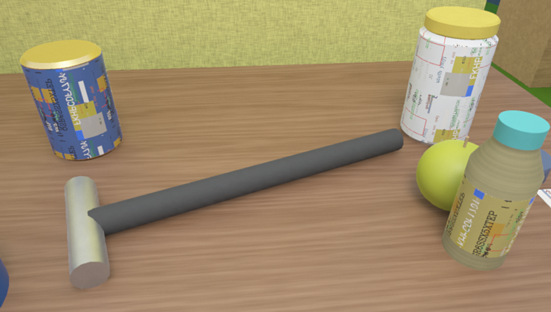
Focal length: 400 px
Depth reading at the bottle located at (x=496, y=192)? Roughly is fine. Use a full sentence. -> The distance between the lens and the bottle located at (x=496, y=192) is 27 cm.
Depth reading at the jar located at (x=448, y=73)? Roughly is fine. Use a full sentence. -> The distance between the lens and the jar located at (x=448, y=73) is 40 cm.
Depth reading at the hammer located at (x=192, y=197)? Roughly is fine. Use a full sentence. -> The distance between the lens and the hammer located at (x=192, y=197) is 35 cm.
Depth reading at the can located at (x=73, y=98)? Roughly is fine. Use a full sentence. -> The distance between the lens and the can located at (x=73, y=98) is 39 cm.
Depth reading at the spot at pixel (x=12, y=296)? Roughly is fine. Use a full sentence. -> The distance between the lens and the spot at pixel (x=12, y=296) is 29 cm.
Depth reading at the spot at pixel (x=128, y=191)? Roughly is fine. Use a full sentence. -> The distance between the lens and the spot at pixel (x=128, y=191) is 39 cm.
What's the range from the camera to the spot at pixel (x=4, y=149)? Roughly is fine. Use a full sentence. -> In camera coordinates, the spot at pixel (x=4, y=149) has a depth of 45 cm.
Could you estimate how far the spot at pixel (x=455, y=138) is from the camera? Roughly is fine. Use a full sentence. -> The camera sees the spot at pixel (x=455, y=138) at a depth of 44 cm.
